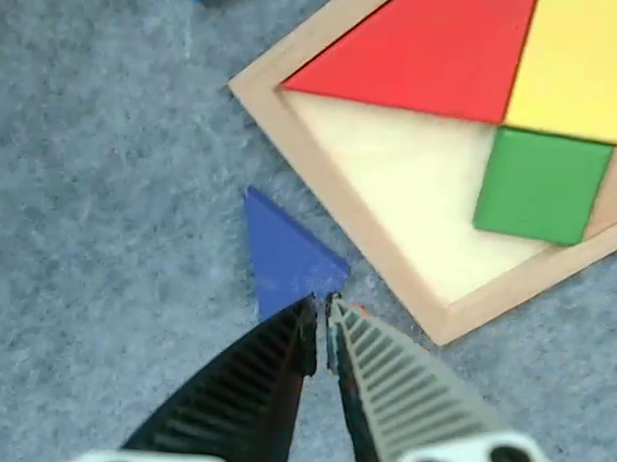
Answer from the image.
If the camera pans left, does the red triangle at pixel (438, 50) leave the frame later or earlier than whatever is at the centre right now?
earlier
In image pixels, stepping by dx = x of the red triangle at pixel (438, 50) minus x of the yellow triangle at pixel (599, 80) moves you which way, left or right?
left
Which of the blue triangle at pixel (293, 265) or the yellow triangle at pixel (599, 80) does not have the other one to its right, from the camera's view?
the yellow triangle
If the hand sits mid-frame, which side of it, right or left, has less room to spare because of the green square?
right
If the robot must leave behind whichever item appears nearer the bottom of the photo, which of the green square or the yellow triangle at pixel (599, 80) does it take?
the yellow triangle
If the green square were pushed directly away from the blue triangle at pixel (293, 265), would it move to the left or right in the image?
right
